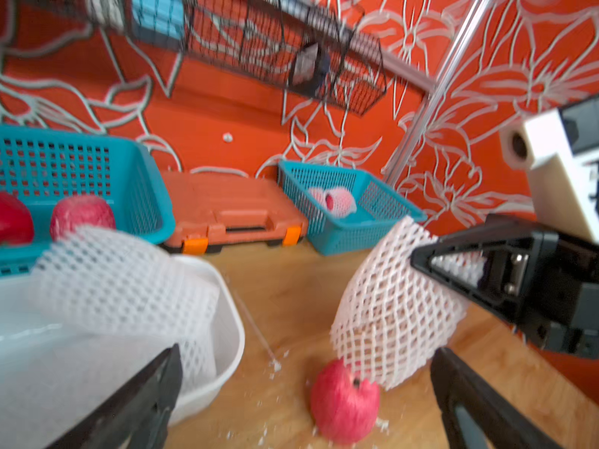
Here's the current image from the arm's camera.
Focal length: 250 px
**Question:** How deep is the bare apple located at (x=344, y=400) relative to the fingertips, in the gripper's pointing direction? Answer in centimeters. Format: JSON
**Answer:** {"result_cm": 9}

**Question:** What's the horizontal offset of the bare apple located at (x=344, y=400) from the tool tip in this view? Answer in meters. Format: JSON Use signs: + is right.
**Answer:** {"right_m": 0.04}

